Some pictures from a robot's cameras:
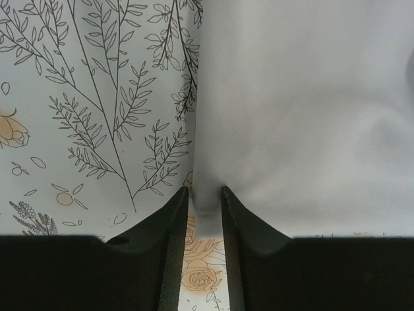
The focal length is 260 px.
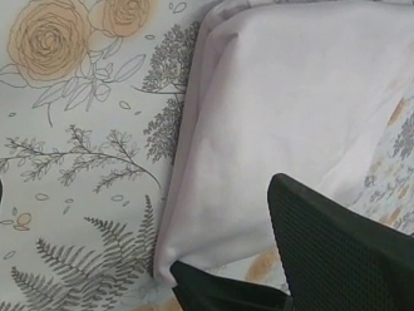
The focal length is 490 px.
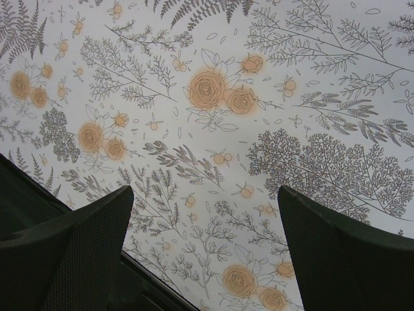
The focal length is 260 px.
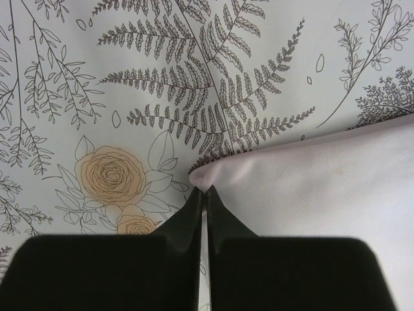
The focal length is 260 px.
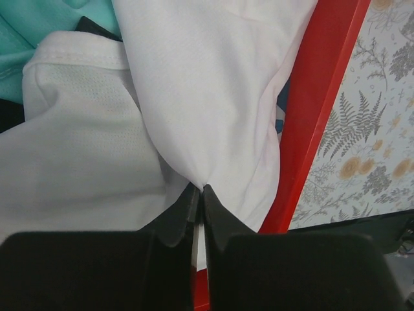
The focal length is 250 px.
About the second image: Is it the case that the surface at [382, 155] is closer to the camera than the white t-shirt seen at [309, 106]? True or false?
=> False.
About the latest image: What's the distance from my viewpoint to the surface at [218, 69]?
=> Around 14.7 cm.
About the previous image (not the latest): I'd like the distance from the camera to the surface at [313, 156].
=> About 13.9 cm.
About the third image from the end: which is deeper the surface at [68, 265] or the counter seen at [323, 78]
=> The counter seen at [323, 78].
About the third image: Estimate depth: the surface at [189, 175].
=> It's roughly 29.8 cm from the lens.
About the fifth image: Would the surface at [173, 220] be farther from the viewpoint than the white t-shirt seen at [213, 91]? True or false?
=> False.
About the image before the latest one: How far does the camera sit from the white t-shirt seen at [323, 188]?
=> Depth: 14.4 cm.
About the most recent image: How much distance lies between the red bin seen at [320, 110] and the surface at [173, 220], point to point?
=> About 17.0 cm, straight-line.
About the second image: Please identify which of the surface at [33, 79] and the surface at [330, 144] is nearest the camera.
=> I'd say the surface at [33, 79].
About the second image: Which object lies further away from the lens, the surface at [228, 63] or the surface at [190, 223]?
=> That's the surface at [190, 223].
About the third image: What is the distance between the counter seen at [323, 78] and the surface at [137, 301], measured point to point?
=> Looks like 35.4 cm.
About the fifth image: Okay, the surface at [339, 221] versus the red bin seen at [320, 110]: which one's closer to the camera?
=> the red bin seen at [320, 110]
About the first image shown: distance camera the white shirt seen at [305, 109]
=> Roughly 13.1 cm.
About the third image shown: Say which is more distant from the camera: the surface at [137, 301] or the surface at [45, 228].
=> The farther one is the surface at [137, 301].
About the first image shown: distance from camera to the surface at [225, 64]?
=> Looks like 12.0 cm.
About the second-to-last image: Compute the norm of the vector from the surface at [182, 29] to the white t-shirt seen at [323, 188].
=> It's about 11.3 cm.
